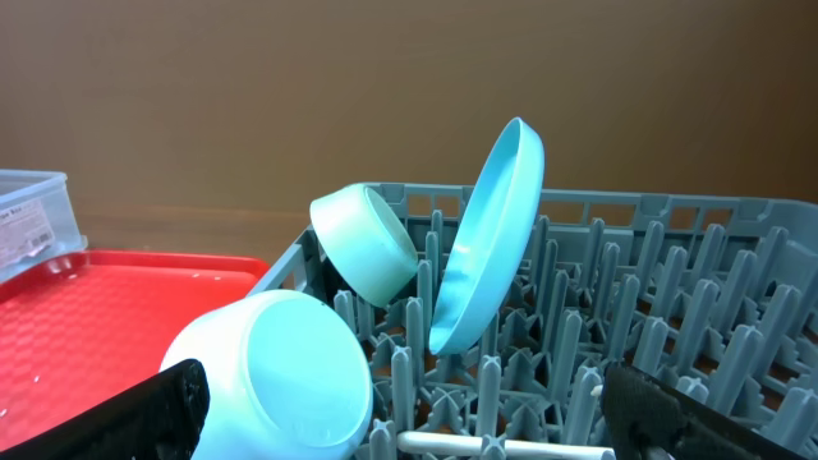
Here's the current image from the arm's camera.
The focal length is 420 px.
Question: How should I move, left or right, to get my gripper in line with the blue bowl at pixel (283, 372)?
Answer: left

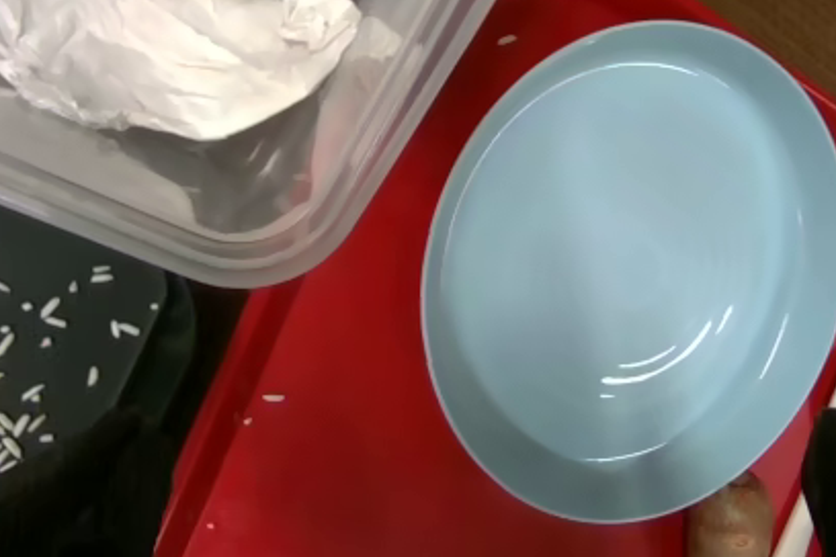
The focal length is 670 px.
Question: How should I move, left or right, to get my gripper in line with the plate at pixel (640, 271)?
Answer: right

